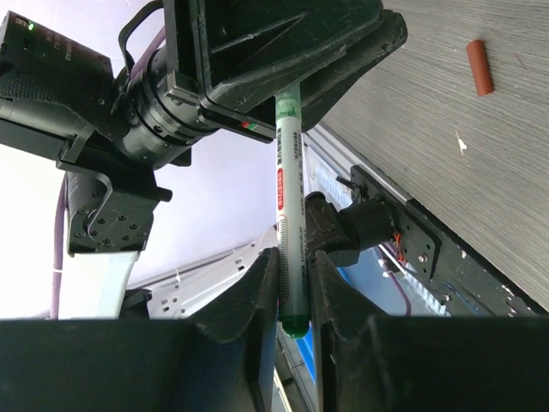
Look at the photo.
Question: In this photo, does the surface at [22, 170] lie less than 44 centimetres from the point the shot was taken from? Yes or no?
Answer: No

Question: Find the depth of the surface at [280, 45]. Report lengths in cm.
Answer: 16.3 centimetres

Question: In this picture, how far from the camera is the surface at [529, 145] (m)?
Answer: 0.265 metres

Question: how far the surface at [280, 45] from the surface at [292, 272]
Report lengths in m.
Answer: 0.099 metres

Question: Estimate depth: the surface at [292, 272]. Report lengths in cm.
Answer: 13.3 centimetres

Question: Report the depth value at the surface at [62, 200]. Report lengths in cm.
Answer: 29.8 centimetres

